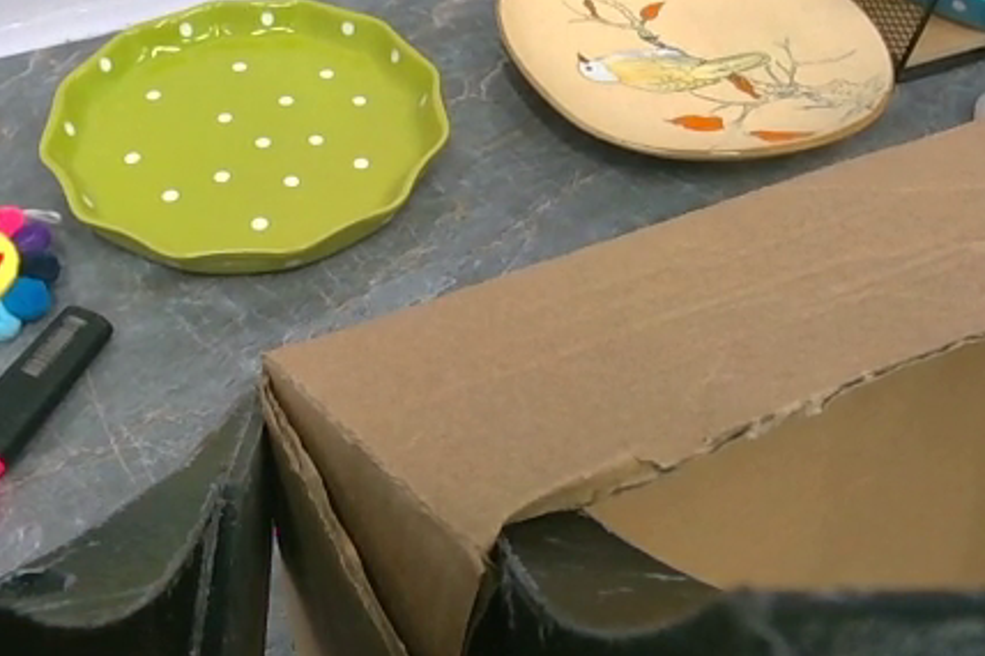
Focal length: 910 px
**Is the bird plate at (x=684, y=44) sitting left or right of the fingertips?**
Right

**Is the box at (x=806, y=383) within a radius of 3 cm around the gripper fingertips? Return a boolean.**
False

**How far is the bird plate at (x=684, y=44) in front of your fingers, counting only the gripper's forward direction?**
Roughly 33.8 cm

